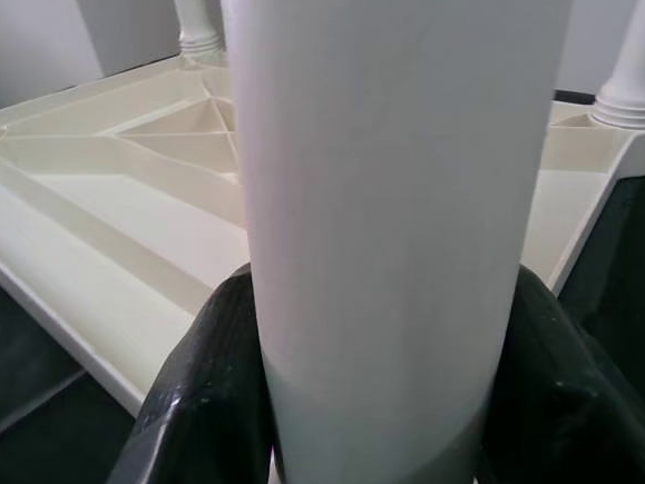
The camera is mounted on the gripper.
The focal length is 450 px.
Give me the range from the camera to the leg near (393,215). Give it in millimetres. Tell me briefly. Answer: Roughly 52 millimeters.
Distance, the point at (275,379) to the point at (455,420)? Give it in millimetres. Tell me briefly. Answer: Just about 25 millimeters.
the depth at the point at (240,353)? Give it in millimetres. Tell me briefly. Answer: I'd say 61 millimeters.
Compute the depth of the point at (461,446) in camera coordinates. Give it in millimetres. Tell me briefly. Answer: The camera is 64 millimeters from the point at (461,446).
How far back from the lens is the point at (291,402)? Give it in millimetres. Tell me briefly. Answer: The point at (291,402) sits about 62 millimeters away.
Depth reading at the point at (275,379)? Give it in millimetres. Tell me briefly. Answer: The depth is 63 millimeters.
